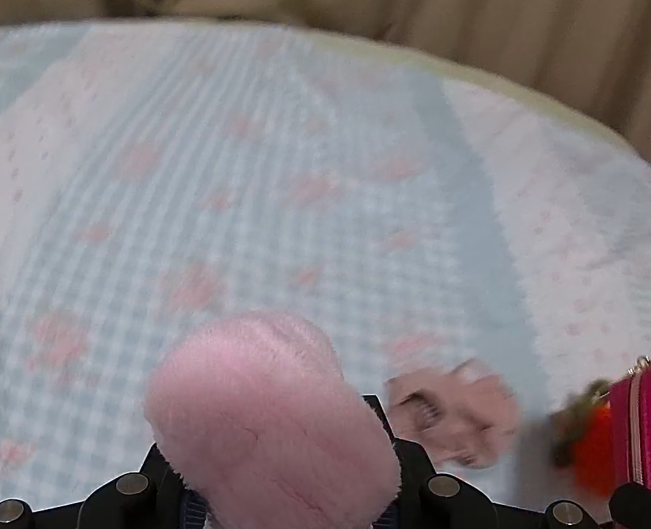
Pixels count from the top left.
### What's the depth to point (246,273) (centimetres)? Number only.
30.8

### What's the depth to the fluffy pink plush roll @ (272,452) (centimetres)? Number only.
7.2

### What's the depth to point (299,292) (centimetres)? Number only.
30.7

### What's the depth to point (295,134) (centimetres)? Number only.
43.5

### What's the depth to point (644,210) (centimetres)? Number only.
54.4

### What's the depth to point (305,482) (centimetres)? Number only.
7.1

